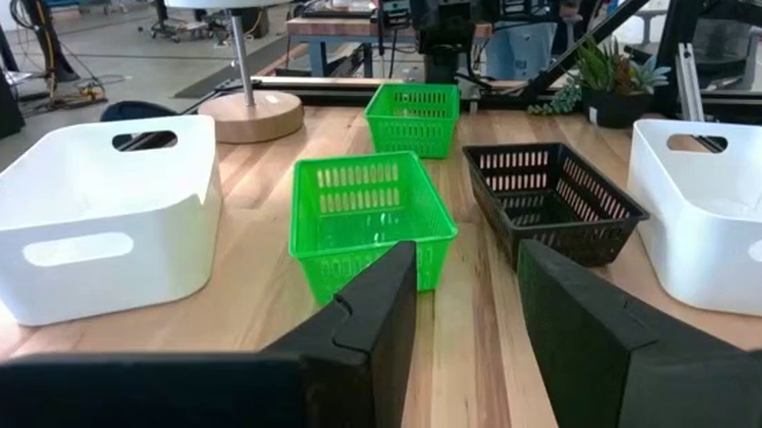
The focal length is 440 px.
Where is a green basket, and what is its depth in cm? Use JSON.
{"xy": [427, 100], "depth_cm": 67.1}
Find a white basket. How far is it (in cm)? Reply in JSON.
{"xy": [88, 257], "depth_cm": 29.3}
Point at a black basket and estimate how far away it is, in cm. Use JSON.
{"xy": [549, 201], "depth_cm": 47.0}
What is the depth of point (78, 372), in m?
0.034
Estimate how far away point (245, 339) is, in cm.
29.8
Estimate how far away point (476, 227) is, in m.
0.417
